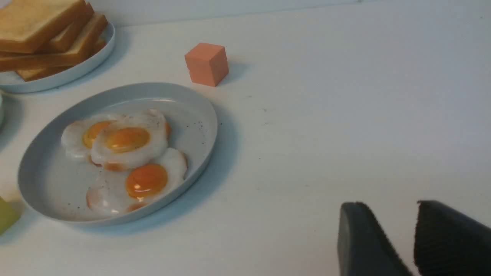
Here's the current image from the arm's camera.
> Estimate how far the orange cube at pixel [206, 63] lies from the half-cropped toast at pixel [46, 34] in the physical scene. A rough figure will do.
roughly 0.21 metres
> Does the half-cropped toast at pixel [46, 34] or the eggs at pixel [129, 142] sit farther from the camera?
the half-cropped toast
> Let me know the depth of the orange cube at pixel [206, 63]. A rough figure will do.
roughly 0.39 metres
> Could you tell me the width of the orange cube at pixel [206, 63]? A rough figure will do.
roughly 0.05 metres
